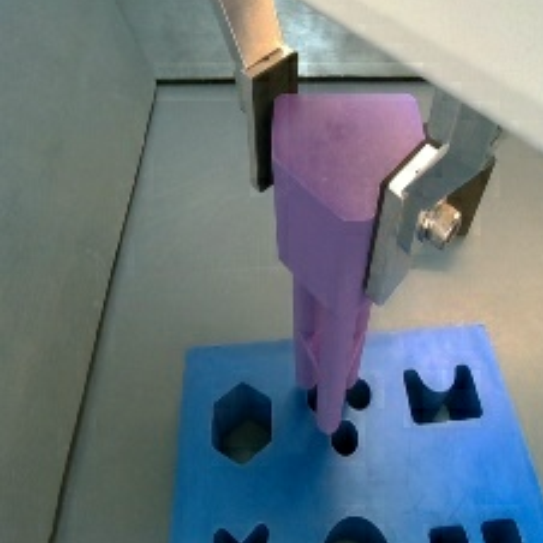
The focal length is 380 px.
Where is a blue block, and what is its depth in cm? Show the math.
Position in the image: (438, 472)
Opposite edges: (178, 463), (529, 463)
Size in the image = 529 - 178 = 351 px
Real size ~ 22.4 cm
Distance from the camera = focal length * real size / size in the image = 380 * 22.4 / 351 = 24.3 cm
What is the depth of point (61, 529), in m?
0.262
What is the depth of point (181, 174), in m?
0.436
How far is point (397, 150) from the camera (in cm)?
13.7
